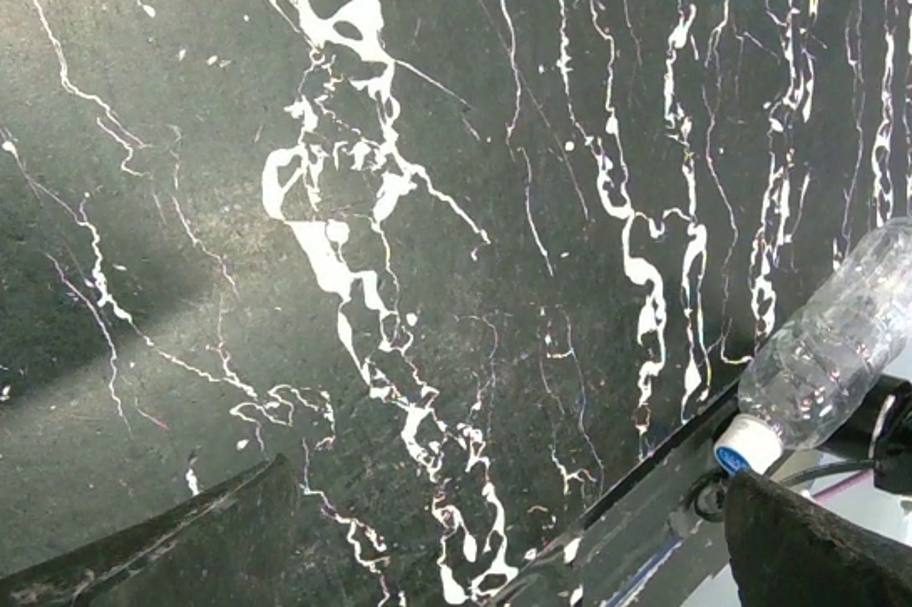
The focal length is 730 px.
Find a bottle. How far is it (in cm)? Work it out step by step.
Pixel: (817, 367)
Edge pixels: (796, 314), (871, 385)
Size in pixels = √((871 - 796)² + (385 - 314)²) = 103 px
Actual size ≈ 6.0 cm
Depth = focal length × actual size / size in pixels = 730 × 6.0 / 103 = 42.5 cm
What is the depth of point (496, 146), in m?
0.264
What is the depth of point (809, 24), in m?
0.385
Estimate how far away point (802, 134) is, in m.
0.412
